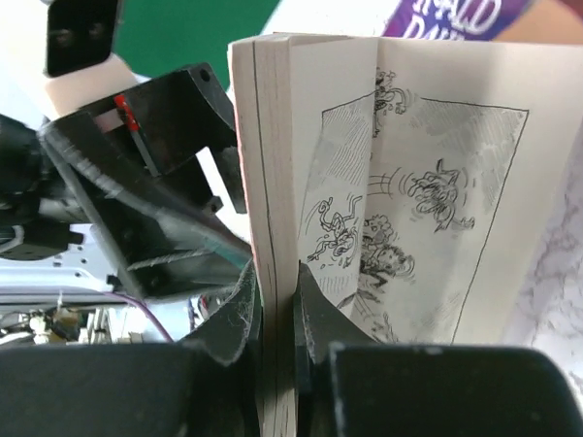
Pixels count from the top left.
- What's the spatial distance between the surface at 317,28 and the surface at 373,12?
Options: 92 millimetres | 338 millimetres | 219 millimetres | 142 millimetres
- 92 millimetres
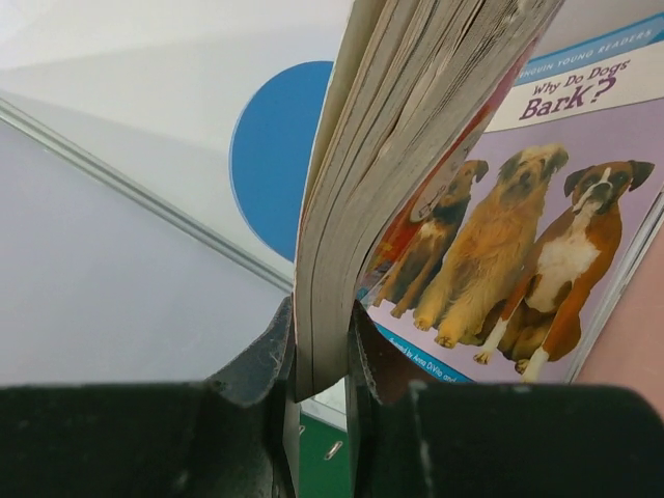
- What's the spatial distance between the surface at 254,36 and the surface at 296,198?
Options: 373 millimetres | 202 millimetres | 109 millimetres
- 202 millimetres
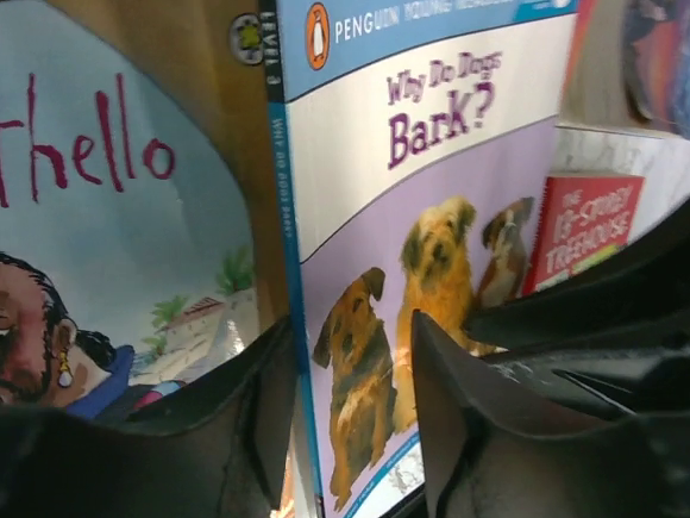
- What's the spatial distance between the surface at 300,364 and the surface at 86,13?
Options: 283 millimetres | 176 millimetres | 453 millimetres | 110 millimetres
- 110 millimetres
